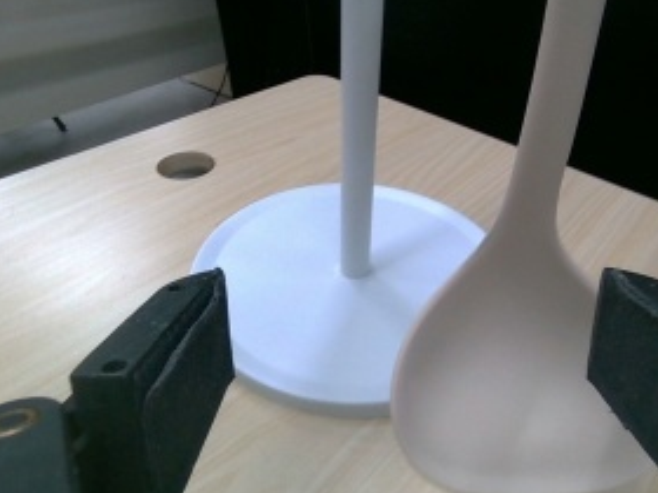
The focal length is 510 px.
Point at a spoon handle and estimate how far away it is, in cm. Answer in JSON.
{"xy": [553, 146], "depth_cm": 14.1}
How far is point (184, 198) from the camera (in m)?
0.410
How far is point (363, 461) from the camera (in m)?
0.246
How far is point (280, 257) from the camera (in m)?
0.342
